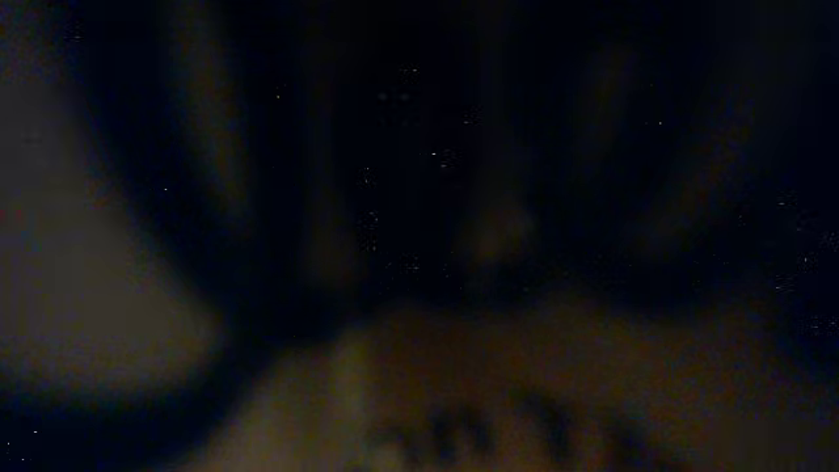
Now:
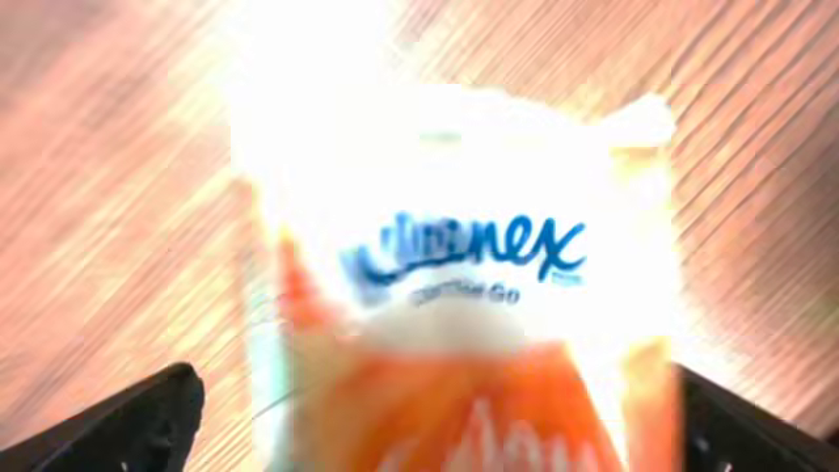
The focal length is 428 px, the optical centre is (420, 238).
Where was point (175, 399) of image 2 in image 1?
on the gripper
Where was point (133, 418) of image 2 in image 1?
on the gripper
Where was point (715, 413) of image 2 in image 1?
on the gripper
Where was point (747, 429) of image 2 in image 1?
on the gripper
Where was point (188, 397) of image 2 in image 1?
on the gripper
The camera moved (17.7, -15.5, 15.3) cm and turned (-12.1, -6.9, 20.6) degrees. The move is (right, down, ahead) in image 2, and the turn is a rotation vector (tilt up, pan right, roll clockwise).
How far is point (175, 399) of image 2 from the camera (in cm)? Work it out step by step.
Match in image 1: it moves with the camera, so can't triangulate
Depth ≈ 8.7 cm
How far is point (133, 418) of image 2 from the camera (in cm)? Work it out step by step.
Match in image 1: it moves with the camera, so can't triangulate
Depth ≈ 7.5 cm
